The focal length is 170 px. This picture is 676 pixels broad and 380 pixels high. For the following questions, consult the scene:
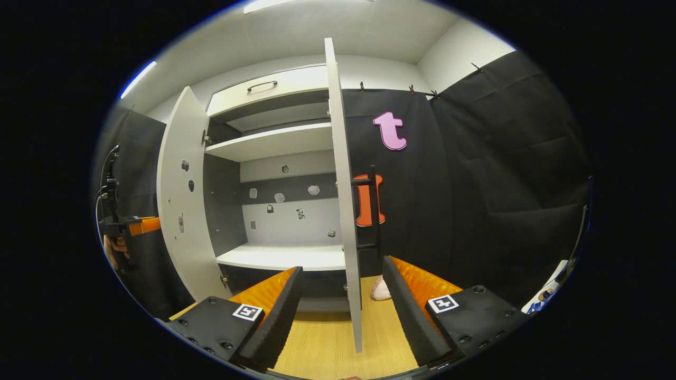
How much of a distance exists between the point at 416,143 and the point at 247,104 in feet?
3.720

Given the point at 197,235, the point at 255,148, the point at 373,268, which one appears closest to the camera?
the point at 197,235

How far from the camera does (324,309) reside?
579mm

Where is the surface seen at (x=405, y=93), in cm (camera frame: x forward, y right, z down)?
(113.3, 56.8, -98.4)

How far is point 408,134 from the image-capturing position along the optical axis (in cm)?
113.1

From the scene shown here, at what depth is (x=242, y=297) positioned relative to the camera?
0.274 feet

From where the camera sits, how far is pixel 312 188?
91.7 centimetres

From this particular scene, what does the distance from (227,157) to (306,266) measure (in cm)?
73.7

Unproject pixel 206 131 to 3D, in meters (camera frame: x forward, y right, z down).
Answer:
(0.557, -0.621, -0.334)

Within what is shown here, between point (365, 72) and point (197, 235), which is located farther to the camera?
point (365, 72)

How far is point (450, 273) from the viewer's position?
1.045 metres

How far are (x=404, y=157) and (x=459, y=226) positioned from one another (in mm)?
730

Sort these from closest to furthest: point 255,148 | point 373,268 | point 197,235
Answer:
point 197,235
point 255,148
point 373,268

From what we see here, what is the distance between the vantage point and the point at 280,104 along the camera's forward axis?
25.47 inches

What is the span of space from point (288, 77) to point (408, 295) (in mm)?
862

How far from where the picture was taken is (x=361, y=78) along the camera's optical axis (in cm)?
127.5

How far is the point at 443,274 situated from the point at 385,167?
1146 millimetres

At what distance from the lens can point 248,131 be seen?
88.5cm

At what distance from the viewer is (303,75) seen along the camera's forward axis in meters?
0.556

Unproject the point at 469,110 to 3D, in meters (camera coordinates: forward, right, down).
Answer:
(0.790, 0.931, -0.681)

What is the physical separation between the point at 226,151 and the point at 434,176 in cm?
133.1

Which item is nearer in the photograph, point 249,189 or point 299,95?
point 299,95

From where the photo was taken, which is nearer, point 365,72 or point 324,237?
point 324,237
